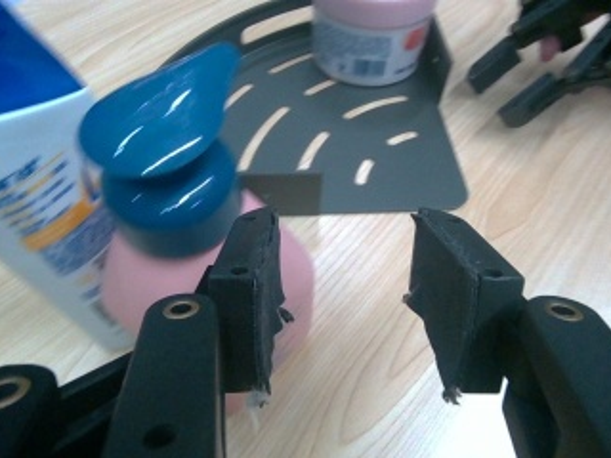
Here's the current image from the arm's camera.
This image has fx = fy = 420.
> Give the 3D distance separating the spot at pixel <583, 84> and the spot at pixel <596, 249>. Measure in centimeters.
That's roughly 10.5 centimeters.
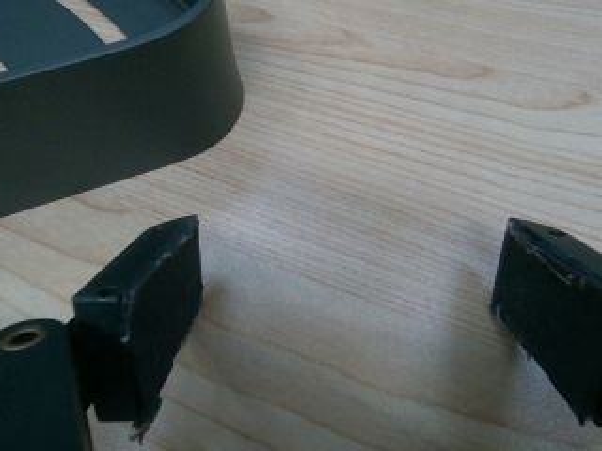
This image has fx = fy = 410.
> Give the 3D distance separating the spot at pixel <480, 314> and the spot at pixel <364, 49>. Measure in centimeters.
That's roughly 9.9 centimeters.
